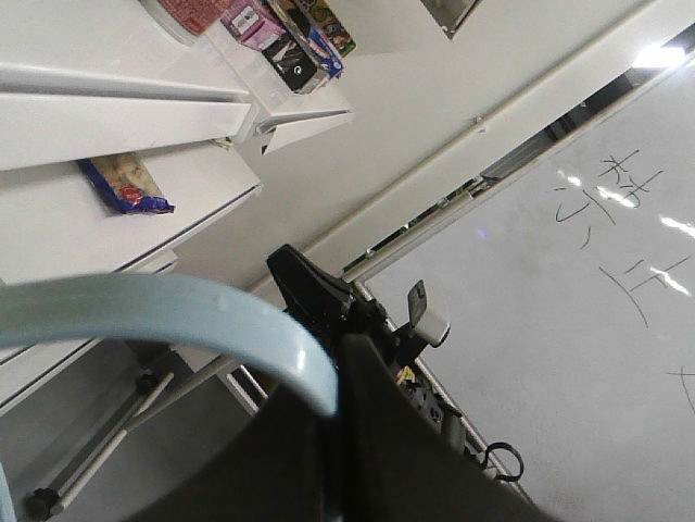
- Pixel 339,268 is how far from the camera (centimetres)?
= 146.9
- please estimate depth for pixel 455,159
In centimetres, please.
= 136.7
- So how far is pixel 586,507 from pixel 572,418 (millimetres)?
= 237
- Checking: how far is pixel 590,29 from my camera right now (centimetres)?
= 126.4
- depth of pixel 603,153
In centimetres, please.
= 105.4
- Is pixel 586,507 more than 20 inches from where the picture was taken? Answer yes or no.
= Yes.
